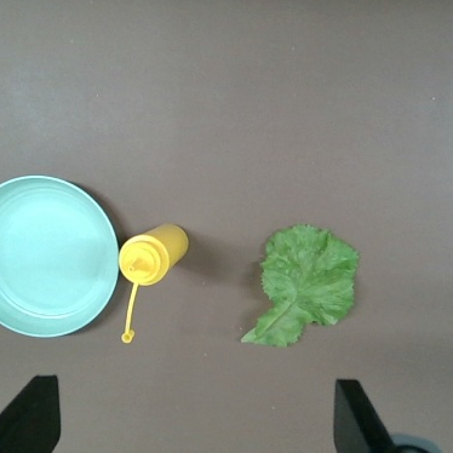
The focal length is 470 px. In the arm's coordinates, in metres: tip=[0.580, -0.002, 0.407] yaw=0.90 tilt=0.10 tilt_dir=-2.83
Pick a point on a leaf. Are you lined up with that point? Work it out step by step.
Leaf: pixel (310, 265)
Where the gripper would land: (247, 247)
Gap right in the image ≈ 0.074 m
Gap up in the image ≈ -0.021 m
Image right, in the arm's axes = (cos(yaw), sin(yaw)) = (cos(0.90), sin(0.90)) = (0.622, 0.783)
Image up, in the arm's axes = (-sin(yaw), cos(yaw)) = (-0.783, 0.622)
Move = gap right * image right + gap up * image up = 0.074 * (0.622, 0.783) + (-0.021) * (-0.783, 0.622) = (0.062, 0.045) m
Goal = tip + move = (0.580, -0.002) + (0.062, 0.045) = (0.642, 0.043) m
Length of the move = sqrt(0.062^2 + 0.045^2) = 0.077 m
Lined up (within 0.02 m)? 0.077 >= 0.02, so no
